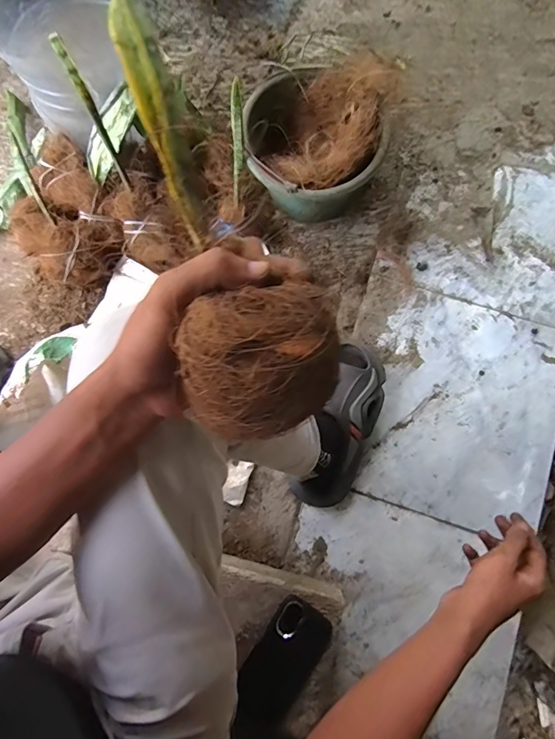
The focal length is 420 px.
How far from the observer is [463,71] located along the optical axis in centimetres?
91.1

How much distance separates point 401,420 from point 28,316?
0.748 metres

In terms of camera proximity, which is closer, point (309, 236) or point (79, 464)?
point (79, 464)

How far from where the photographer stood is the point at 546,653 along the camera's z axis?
1085mm

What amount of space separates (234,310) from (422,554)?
67.1 cm

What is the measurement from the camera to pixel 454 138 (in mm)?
876

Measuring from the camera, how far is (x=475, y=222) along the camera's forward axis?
0.831m

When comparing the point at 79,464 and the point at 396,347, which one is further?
the point at 396,347

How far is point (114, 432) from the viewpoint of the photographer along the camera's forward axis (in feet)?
0.861

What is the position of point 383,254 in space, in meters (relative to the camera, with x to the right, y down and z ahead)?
(0.208, -0.226, 0.815)

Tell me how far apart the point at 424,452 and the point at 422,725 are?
0.436 meters

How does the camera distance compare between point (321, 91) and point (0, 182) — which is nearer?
point (321, 91)

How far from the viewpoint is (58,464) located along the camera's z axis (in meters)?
0.270

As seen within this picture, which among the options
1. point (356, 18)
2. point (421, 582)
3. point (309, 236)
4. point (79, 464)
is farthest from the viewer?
point (356, 18)

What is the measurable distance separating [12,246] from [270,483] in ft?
2.307

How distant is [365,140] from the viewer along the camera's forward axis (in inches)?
25.95

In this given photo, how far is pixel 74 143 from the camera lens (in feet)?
2.503

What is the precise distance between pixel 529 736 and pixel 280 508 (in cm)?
104.7

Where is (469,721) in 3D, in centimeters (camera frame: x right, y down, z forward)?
(31.1, 57.0, 67.4)

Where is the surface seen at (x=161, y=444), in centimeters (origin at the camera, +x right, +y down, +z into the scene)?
(-8.4, 5.5, 30.2)

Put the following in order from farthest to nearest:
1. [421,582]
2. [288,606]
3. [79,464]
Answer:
[421,582] > [288,606] > [79,464]

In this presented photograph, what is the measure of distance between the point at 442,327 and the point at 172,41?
87.3cm

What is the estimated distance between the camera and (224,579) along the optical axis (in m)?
0.638
